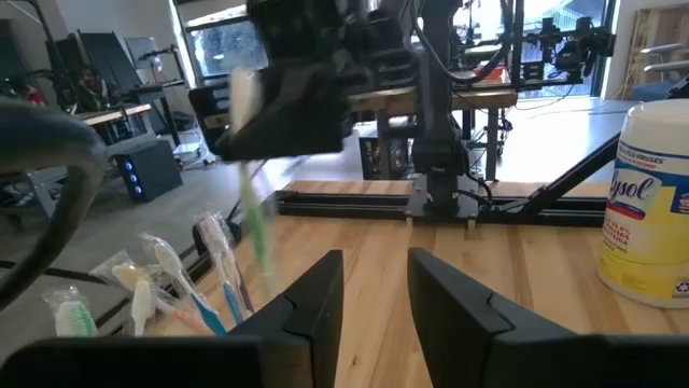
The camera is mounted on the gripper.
**Question:** Estimate the real-world distance between the surface at x=242, y=271 and the surface at x=615, y=177. Tell me briefly.
**Answer:** Approximately 533 mm.

**Question:** How far into the scene is the surface at x=433, y=320, counting from the camera? Tell me briefly.
**Answer:** Estimated at 83 mm.

**Question:** distance camera the surface at x=242, y=271
Tell me briefly.
**Answer:** The camera is 578 mm from the surface at x=242, y=271.

